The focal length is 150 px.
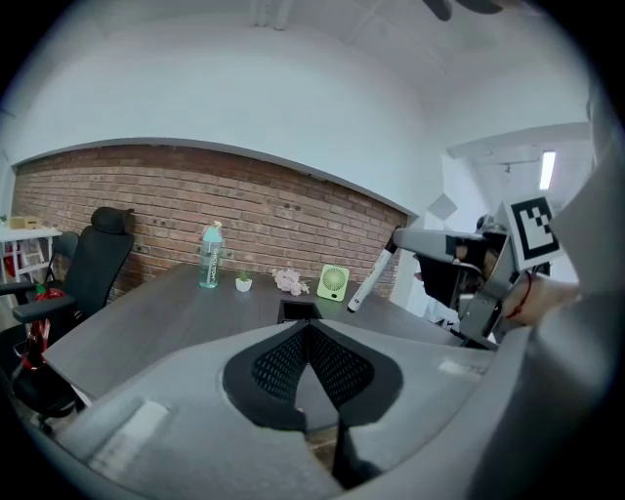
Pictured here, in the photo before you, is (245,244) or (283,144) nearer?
(283,144)

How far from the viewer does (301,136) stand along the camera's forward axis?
0.74 meters

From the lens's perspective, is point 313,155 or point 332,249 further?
point 332,249

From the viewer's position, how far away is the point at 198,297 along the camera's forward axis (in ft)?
1.47

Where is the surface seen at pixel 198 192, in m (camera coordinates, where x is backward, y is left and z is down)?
(-0.714, 0.670, -0.328)

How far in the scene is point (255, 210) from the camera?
2.772ft

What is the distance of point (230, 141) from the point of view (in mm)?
619

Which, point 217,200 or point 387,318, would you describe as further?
point 217,200

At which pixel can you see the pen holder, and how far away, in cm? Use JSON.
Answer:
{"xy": [297, 311], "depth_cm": 35.6}

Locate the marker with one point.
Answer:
(369, 277)

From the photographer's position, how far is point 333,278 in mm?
736

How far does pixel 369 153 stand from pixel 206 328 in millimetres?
1280

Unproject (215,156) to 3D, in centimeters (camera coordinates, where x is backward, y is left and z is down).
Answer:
(-71.3, 58.7, -55.6)

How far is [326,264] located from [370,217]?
1.733ft

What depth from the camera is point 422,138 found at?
112.4 centimetres

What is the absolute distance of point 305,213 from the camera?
954 millimetres

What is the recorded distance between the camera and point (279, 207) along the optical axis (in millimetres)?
893

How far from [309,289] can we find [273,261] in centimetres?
29.7

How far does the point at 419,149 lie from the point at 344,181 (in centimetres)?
103.8
